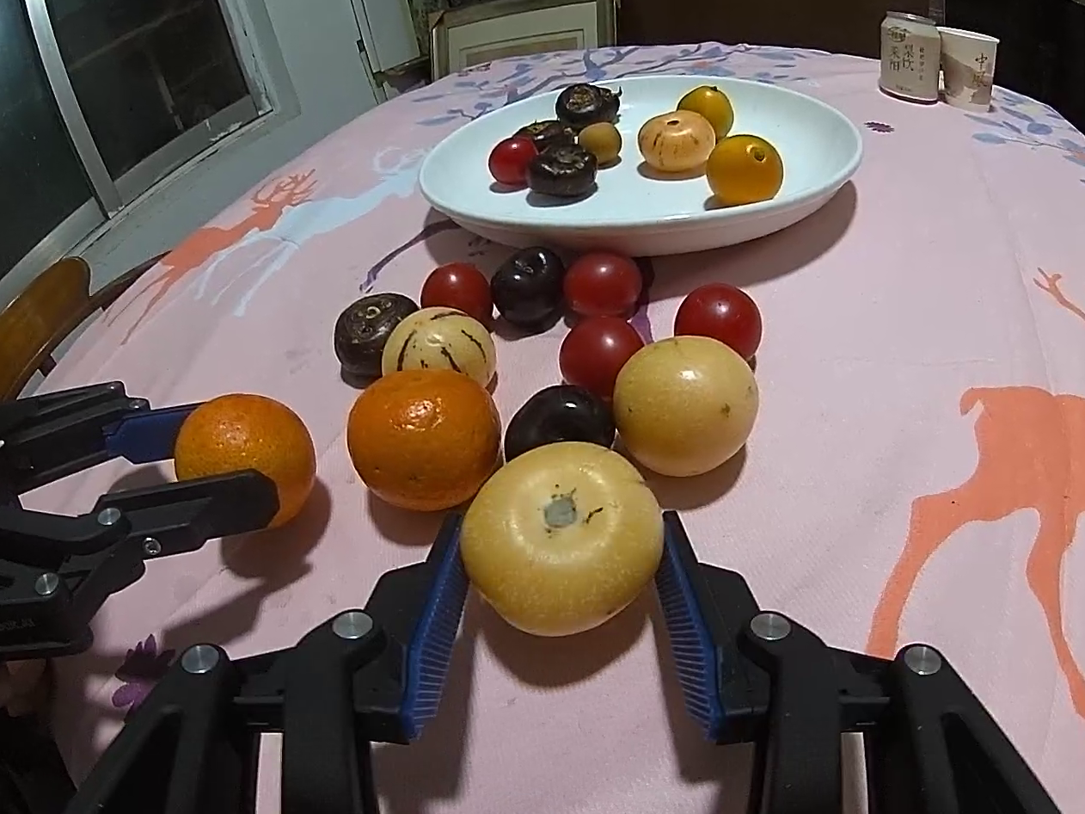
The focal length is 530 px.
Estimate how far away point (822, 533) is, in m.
0.129
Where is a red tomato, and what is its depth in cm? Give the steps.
Location: (720, 312)
Opposite edges: (682, 302), (762, 330)
Size in pixels = sqrt((762 - 682)^2 + (330 - 302)^2) = 85 px
True size: about 2.8 cm
Distance from the camera = focal length * true size / size in pixels = 530 * 2.8 / 85 = 17.5 cm
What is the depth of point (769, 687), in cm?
6.5
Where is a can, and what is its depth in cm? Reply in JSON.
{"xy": [911, 48], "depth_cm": 34.7}
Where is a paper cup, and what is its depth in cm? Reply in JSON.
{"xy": [969, 79], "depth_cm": 34.1}
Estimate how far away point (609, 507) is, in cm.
10.2
